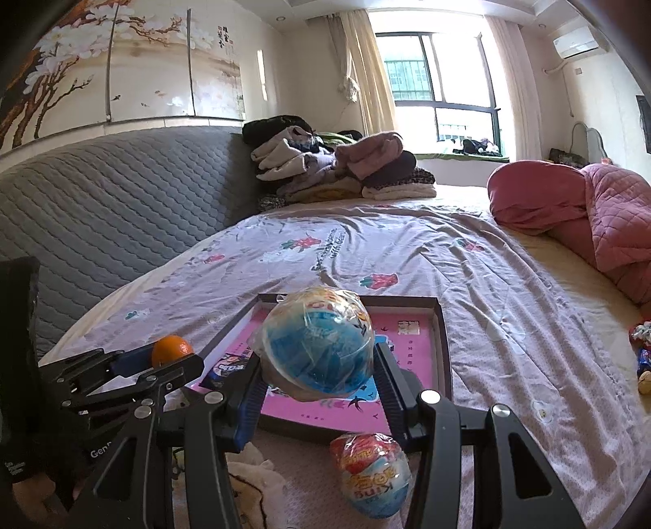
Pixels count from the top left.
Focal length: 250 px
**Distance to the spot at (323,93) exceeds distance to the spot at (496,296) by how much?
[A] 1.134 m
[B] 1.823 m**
B

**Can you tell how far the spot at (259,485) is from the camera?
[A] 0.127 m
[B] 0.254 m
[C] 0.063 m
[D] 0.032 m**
A

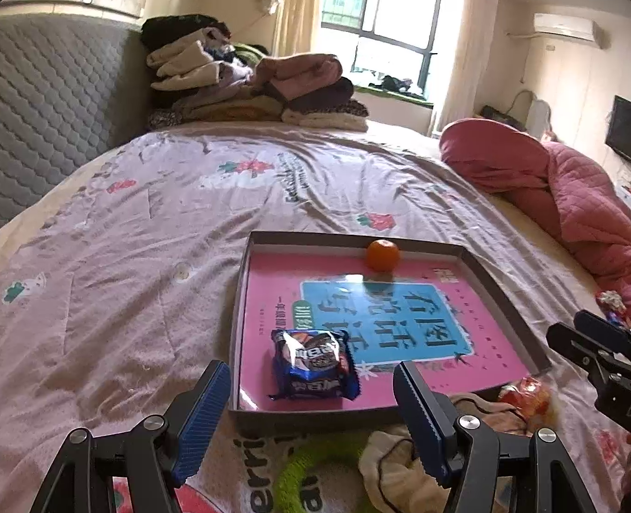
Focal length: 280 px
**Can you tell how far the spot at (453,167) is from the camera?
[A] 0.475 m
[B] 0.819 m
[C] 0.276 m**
B

